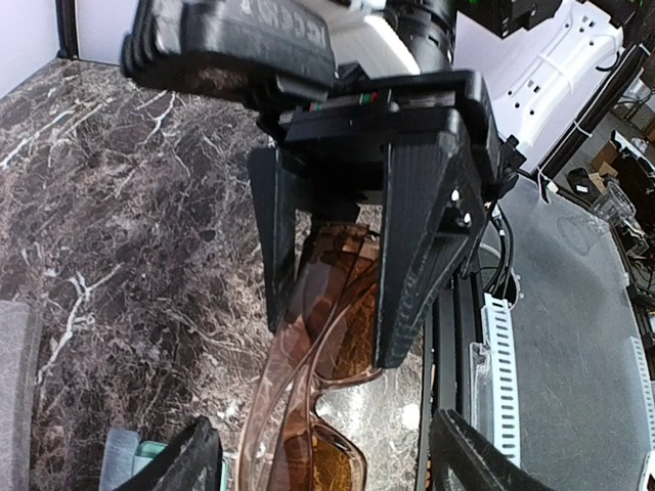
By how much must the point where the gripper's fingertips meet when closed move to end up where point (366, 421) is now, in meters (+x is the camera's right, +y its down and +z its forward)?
(0.040, 0.098, 0.186)

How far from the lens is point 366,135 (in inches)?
4.61

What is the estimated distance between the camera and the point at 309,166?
145mm

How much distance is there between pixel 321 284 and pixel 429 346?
25.6 centimetres

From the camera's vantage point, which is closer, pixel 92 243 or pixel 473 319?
pixel 92 243

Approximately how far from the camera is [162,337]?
0.903 ft

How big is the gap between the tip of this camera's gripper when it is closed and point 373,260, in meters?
0.060

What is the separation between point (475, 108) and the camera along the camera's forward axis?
103 millimetres

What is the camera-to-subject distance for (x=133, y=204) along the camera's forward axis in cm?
34.5

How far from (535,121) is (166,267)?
40.9 cm

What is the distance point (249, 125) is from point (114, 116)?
20.1 cm

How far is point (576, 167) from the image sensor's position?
259.3cm

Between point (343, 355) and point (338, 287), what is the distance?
0.024 metres

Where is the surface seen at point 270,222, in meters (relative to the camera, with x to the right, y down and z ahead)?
(-0.019, -0.010, 0.136)

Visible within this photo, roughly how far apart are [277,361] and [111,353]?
212 millimetres

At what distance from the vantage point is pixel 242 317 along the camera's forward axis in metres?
0.308

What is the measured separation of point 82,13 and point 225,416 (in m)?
0.763

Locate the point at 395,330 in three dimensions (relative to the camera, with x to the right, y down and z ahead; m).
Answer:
(0.024, 0.027, 0.107)

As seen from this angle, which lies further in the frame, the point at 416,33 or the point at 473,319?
the point at 473,319

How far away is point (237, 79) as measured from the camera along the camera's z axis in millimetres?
77

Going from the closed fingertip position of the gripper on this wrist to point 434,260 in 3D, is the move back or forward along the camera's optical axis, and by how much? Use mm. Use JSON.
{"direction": "forward", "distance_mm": 41}

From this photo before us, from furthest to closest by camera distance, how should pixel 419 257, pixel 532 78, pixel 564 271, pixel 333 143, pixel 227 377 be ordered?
pixel 564 271
pixel 532 78
pixel 227 377
pixel 333 143
pixel 419 257

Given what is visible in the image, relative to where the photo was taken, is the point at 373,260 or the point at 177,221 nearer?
the point at 373,260

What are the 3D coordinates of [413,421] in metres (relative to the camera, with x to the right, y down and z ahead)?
(0.087, 0.160, 0.287)

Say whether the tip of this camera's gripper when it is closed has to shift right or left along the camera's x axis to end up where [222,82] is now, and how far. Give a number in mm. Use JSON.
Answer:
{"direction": "left", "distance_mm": 26}

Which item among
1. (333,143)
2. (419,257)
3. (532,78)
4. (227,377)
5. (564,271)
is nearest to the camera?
(419,257)

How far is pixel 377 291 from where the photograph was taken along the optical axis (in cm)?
10.9
